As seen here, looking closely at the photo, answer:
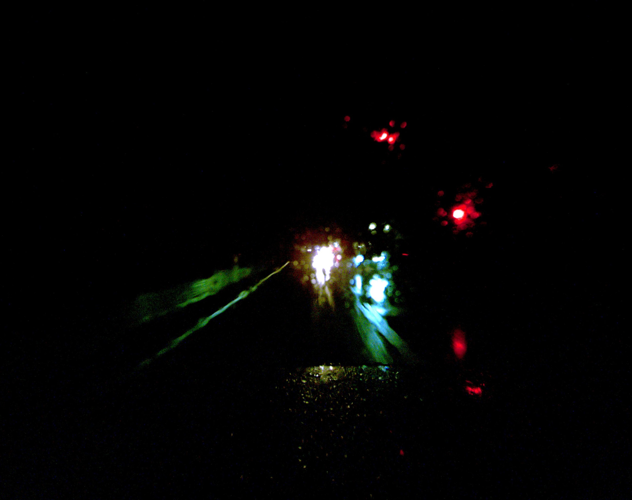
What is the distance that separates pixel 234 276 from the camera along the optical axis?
28.7ft

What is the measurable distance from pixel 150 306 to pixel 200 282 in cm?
197

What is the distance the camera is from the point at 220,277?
7.74 meters

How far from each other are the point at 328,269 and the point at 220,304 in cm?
1072

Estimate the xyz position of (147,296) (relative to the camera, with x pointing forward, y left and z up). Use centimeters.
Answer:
(424, 324, -84)

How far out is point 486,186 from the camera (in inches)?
401

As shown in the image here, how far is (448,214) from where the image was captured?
34.5m

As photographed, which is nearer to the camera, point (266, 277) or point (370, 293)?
point (370, 293)

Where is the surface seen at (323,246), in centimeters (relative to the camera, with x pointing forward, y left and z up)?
(4810, -132, 128)

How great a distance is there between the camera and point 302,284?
10.3 metres

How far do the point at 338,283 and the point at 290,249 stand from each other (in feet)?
168

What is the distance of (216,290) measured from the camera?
718cm

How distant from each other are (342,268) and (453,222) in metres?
42.0

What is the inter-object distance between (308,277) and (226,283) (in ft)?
17.7

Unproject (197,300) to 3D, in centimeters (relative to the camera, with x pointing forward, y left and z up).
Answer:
(608, 327, -132)

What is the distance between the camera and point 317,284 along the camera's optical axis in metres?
10.2

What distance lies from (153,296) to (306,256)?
3305 centimetres

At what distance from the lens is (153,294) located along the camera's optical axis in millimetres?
4362

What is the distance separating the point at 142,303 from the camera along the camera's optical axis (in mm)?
4085
